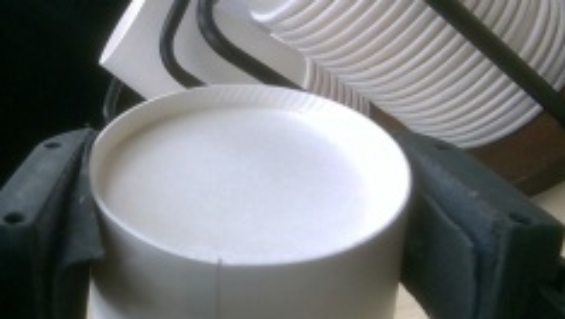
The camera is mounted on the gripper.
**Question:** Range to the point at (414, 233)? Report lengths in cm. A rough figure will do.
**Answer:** 9

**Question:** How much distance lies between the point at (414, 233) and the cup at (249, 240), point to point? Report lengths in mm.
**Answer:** 31

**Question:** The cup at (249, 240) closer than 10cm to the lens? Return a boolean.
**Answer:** True

